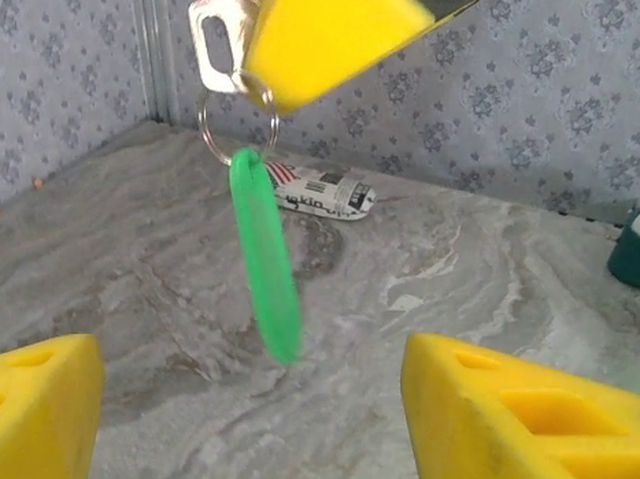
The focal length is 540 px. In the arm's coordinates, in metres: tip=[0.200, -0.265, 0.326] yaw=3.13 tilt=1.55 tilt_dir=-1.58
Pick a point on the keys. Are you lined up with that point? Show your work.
Keys: pixel (265, 257)
Where the gripper would land if lowered vertically: below the picture
Error right in the picture: about 0.004 m
Error up in the picture: about 0.026 m
Picture right, in the arm's axes = (cos(yaw), sin(yaw)) = (cos(3.13), sin(3.13)) = (-1.000, 0.012)
Picture up, in the arm's axes = (-sin(yaw), cos(yaw)) = (-0.012, -1.000)
Move = error right * picture right + error up * picture up = 0.004 * (-1.000, 0.012) + 0.026 * (-0.012, -1.000) = (-0.004, -0.026) m
New position = tip + move = (0.200, -0.265) + (-0.004, -0.026) = (0.196, -0.291) m
Length of the move = sqrt((-0.004)^2 + (-0.026)^2) = 0.026 m
Lined up (within 0.02 m)? 0.026 >= 0.02, so no
